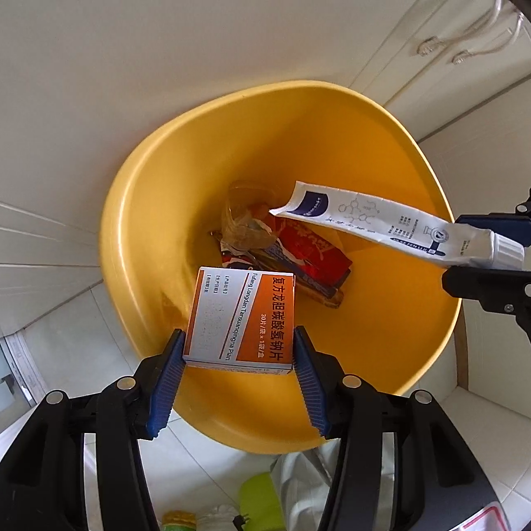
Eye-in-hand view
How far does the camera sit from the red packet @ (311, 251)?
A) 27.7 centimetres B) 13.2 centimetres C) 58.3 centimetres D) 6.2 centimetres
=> A
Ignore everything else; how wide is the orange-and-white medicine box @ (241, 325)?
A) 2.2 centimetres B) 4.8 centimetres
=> B
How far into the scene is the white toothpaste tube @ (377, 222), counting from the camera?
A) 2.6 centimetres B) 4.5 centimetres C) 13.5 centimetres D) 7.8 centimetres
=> C
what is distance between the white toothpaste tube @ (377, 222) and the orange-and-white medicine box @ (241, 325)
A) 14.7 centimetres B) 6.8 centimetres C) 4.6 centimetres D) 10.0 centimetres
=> D
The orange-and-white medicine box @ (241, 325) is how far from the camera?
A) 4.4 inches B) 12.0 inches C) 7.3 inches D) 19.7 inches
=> A
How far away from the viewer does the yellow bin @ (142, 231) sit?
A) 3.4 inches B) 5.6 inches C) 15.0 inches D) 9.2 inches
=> B
